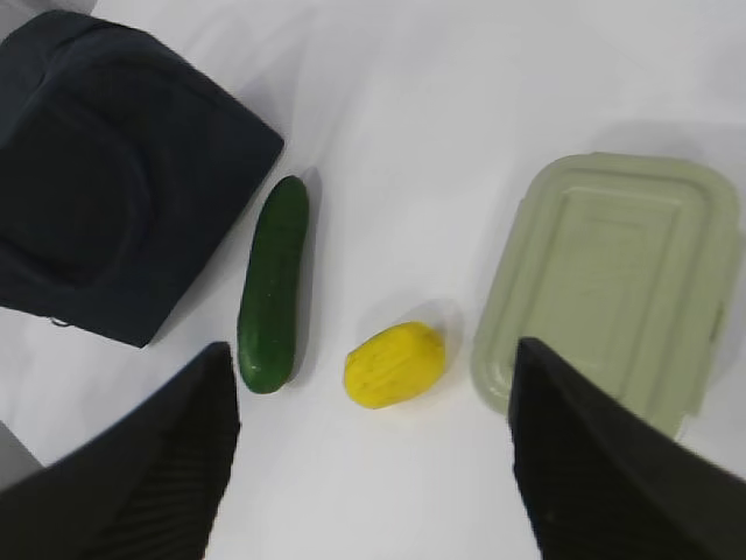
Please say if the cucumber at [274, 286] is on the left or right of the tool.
Should be left.
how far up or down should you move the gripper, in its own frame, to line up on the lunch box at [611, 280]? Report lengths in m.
The up/down offset of the lunch box at [611, 280] from the tool axis, in gripper coordinates, is 0.046 m down.
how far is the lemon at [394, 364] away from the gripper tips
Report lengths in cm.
Approximately 22.6 cm.
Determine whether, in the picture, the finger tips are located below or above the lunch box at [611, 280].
In the picture, the finger tips are below the lunch box at [611, 280].
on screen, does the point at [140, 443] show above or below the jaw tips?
In the 2D image, the point at [140, 443] is below the jaw tips.
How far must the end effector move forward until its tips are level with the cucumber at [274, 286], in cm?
Looks like 28.7 cm.
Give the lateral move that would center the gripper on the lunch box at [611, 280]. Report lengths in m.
Roughly 0.114 m to the right for the lunch box at [611, 280].
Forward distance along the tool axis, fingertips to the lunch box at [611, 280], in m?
0.135 m along the approach axis.
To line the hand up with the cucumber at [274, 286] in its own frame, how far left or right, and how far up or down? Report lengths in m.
To center the cucumber at [274, 286] on the tool axis, the gripper moves 0.067 m to the left and 0.125 m down.
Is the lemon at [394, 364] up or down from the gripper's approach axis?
In the gripper frame, the vertical direction toward the lemon at [394, 364] is down.
